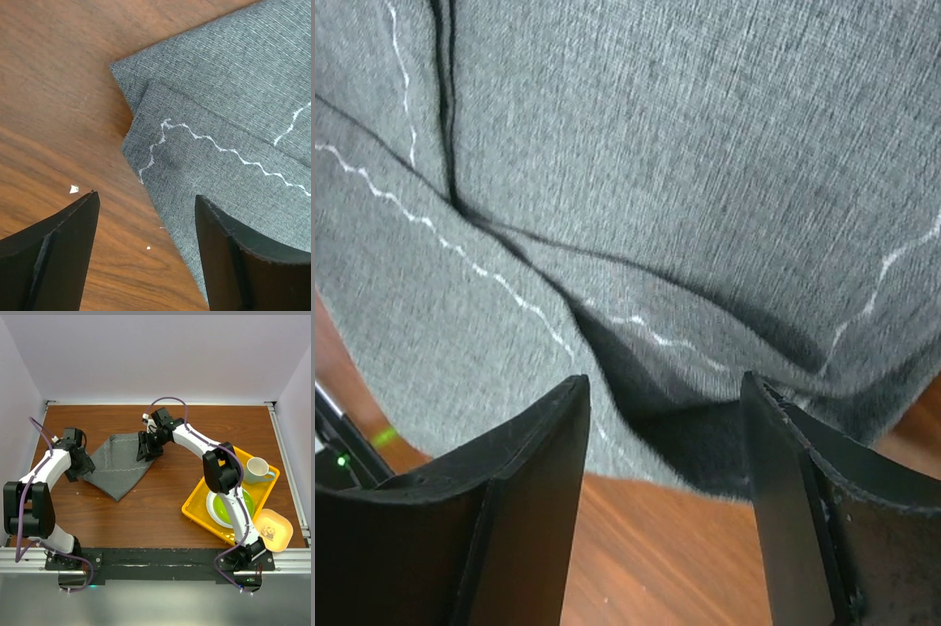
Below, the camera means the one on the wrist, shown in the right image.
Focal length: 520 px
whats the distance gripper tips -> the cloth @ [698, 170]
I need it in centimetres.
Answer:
About 6.1 cm
